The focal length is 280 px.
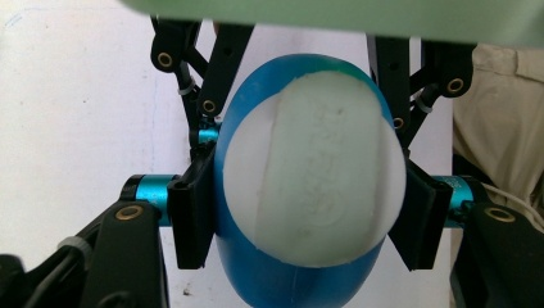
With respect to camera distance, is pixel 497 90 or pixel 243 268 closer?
pixel 243 268

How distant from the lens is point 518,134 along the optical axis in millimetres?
377

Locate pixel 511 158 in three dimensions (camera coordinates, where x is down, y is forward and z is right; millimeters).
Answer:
(6, 385, 333)

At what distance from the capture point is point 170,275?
28.2cm

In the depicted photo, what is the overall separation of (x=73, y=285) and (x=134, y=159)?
24.8cm

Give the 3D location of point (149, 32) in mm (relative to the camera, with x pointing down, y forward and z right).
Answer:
(-129, 294, -130)

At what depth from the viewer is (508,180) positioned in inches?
15.30

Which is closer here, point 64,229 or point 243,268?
point 243,268

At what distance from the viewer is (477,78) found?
15.29 inches

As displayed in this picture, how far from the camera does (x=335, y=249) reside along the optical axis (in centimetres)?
6.5

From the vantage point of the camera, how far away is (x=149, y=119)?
29.0 centimetres

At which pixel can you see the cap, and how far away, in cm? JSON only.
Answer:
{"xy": [314, 173], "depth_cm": 6.2}

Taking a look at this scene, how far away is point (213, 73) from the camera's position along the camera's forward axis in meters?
0.126

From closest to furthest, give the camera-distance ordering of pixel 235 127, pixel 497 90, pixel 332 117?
pixel 332 117 → pixel 235 127 → pixel 497 90

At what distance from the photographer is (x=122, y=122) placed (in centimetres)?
29.2

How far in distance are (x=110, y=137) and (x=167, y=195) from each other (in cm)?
25.7

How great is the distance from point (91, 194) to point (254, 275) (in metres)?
0.276

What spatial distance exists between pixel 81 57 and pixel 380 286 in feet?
1.281

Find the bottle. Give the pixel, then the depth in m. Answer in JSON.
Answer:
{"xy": [289, 282], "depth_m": 0.081}
